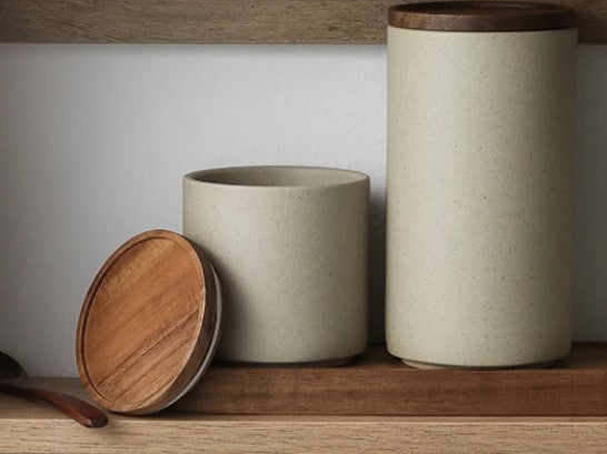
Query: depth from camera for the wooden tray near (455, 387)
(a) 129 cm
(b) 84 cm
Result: (a)
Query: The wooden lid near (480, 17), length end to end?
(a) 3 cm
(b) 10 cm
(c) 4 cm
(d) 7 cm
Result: (b)
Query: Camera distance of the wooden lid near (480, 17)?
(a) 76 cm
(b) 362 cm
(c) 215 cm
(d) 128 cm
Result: (d)
